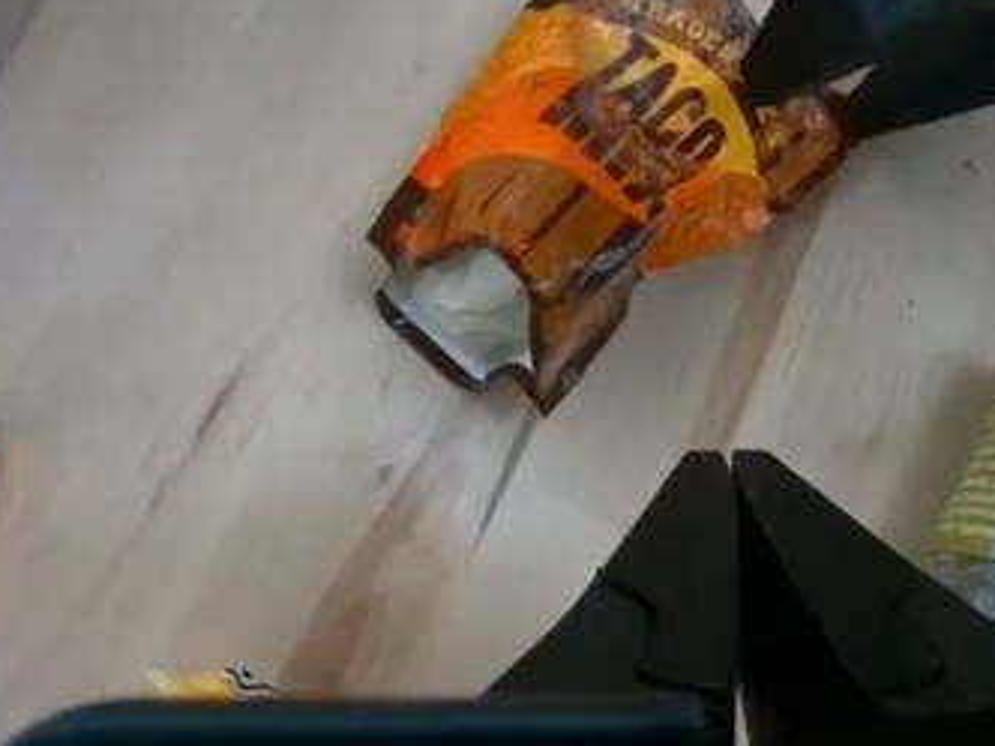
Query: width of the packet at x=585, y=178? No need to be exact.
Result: 0.06 metres
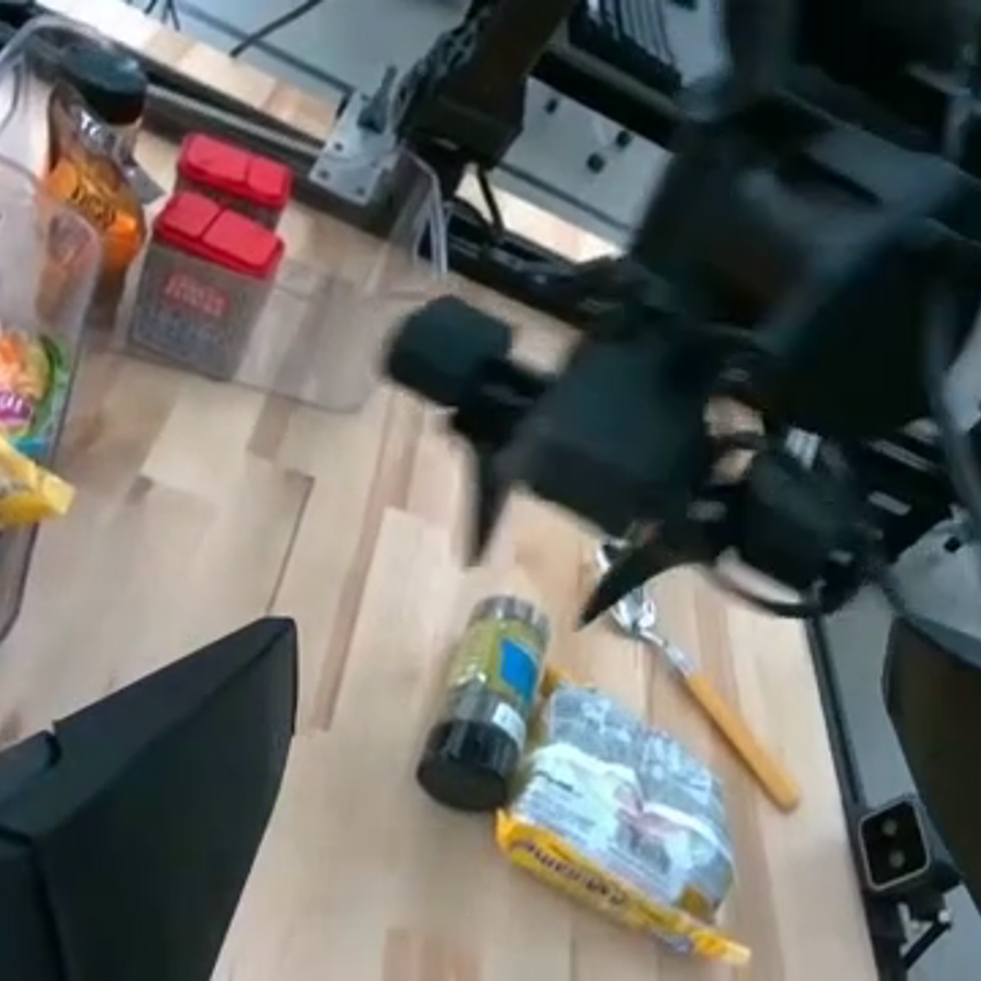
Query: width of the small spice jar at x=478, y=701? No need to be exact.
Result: 0.05 metres
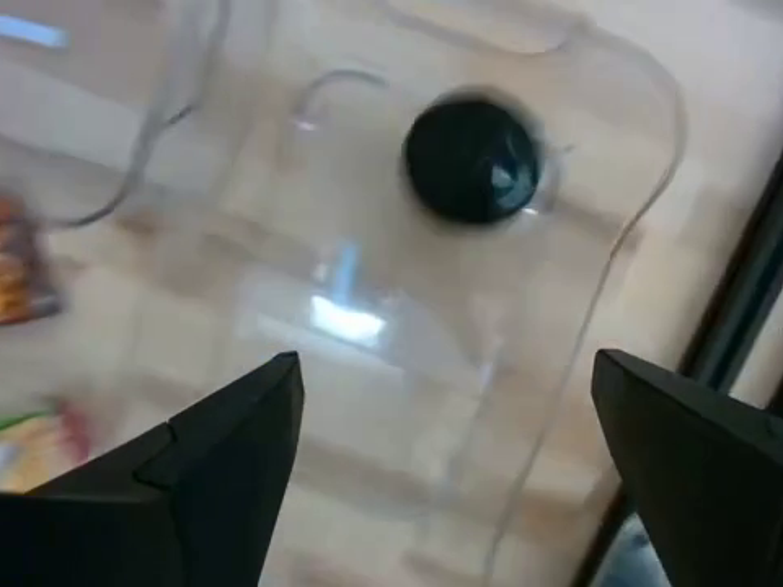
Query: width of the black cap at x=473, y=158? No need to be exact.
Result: 0.05 metres
